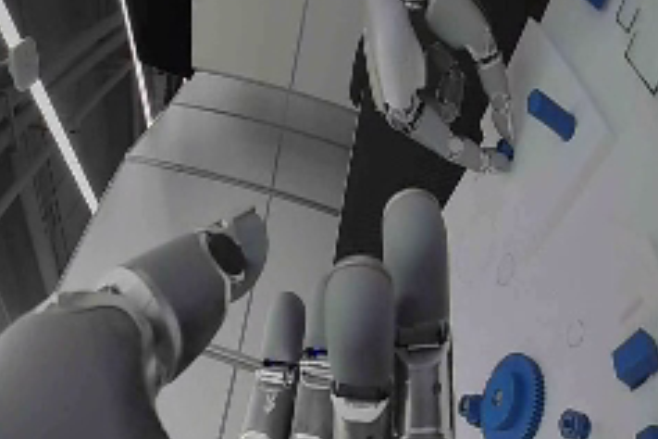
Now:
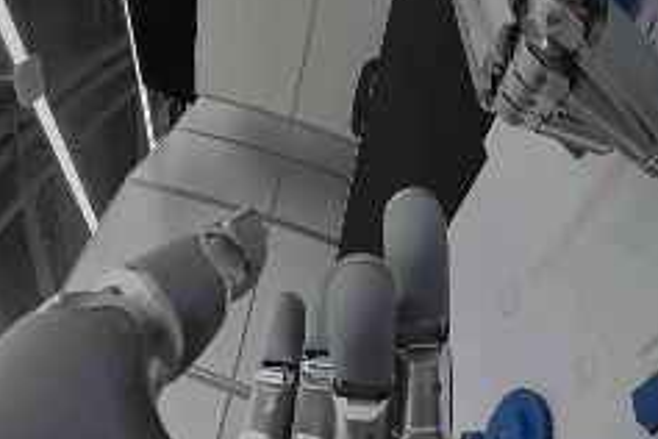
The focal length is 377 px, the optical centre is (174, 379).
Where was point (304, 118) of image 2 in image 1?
[302, 88]
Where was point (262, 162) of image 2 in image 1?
[262, 134]
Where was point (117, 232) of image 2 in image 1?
[118, 211]
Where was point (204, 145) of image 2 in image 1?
[202, 120]
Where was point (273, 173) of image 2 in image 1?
[273, 145]
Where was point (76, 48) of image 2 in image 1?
[69, 27]
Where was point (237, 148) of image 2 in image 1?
[236, 121]
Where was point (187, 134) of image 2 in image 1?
[185, 109]
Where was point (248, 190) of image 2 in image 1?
[248, 163]
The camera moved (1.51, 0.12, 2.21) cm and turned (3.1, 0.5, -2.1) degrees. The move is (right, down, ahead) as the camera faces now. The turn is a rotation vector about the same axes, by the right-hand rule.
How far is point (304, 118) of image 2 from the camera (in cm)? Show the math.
In image 1: (302, 88)
Lens distortion: too large to triangulate
Estimated depth: about 183.7 cm
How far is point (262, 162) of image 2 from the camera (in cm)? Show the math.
In image 1: (262, 134)
Lens distortion: too large to triangulate
Estimated depth: about 199.9 cm
